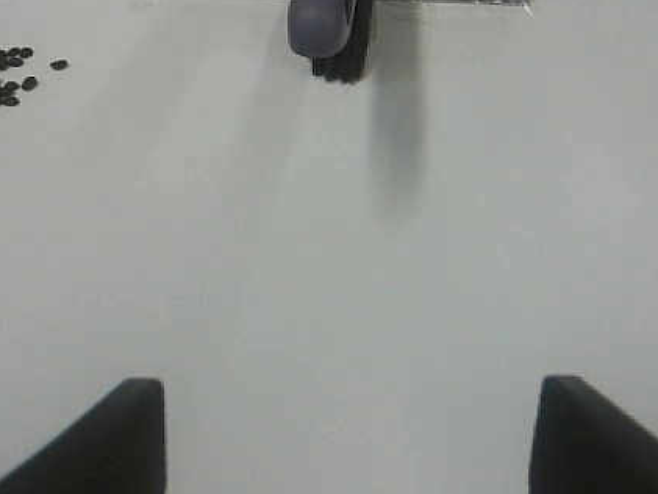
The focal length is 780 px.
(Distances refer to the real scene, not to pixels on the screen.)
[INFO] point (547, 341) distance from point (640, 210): 10.7 centimetres
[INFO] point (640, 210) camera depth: 43.7 centimetres
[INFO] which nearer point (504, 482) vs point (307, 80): Point (504, 482)
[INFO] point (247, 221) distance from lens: 44.3 centimetres
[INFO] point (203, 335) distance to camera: 39.7 centimetres
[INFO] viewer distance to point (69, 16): 56.8 centimetres
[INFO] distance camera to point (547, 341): 38.7 centimetres
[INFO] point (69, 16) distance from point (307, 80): 18.8 centimetres
